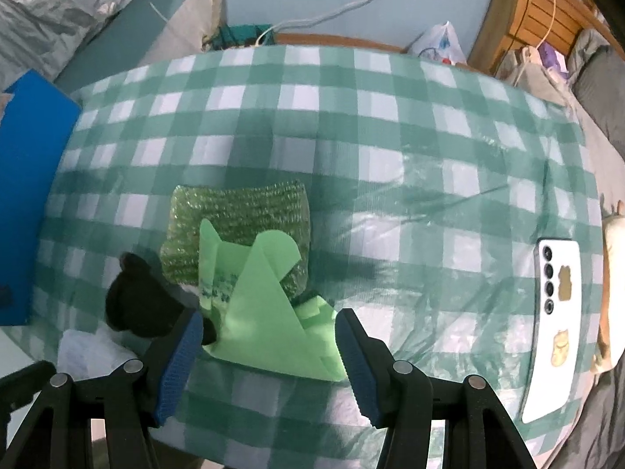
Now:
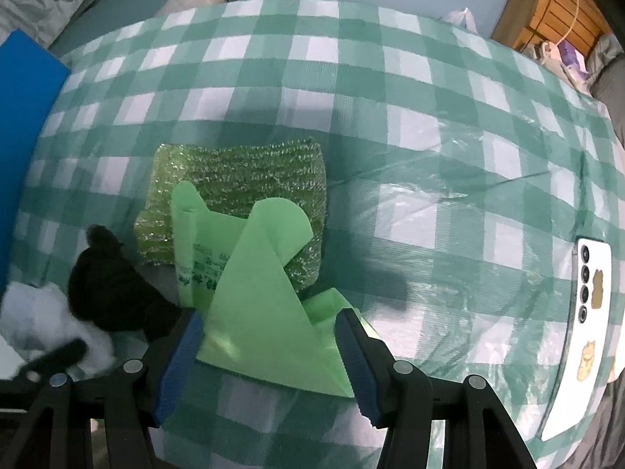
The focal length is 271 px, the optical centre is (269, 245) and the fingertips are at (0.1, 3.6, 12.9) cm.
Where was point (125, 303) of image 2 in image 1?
[156, 315]
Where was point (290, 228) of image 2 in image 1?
[284, 252]
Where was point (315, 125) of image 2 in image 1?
[300, 167]
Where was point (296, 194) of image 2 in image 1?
[286, 225]
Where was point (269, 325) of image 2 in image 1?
[271, 324]
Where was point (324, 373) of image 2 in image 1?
[316, 363]
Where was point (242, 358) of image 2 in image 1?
[250, 354]
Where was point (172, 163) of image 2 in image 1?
[189, 202]
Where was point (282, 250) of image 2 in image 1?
[278, 269]
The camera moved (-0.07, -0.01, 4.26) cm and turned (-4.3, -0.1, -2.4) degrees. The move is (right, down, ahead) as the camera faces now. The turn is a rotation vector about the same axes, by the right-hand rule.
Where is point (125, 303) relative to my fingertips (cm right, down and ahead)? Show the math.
Same point in image 1: (156, 315)
Lens distortion: too large to triangulate
Depth by eye ≈ 12.4 cm
Right of the camera ≈ -7.5 cm
Down from the camera ≈ 3.0 cm
From the fingertips = (right, down, depth) − fingertips = (-7.5, 3.0, 12.4) − (0.1, 3.6, 12.9) = (-7.6, -0.6, -0.5) cm
If I closed now, would that point be between the fingertips? no
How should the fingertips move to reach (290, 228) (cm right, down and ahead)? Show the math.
Same point in image 1: (284, 252)
Lens distortion: small
Without the rotation = (284, 252) rotated by (4.3, 0.1, 2.4) degrees = (285, 232)
Shift in x = 285 − 290 = -5 px, too small to triangulate
Depth by eye ≈ 12.2 cm
Right of the camera = (x − centre x) × depth ÷ focal length = (290 − 269) × 12.2 ÷ 271 = 0.9 cm
Down from the camera = (y − centre y) × depth ÷ focal length = (228 − 245) × 12.2 ÷ 271 = -0.8 cm
From the fingertips = (right, down, depth) − fingertips = (0.9, -0.8, 12.2) − (0.1, 3.6, 12.9) = (0.8, -4.4, -0.7) cm
If I closed now, would that point be between the fingertips? no
